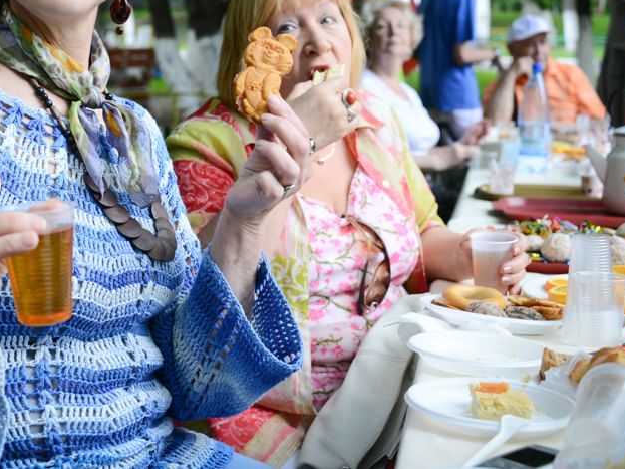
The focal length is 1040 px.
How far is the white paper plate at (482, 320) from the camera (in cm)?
231.8
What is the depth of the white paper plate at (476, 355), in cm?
213.5
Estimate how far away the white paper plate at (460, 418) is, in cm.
180.0
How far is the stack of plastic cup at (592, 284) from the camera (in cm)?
221.3
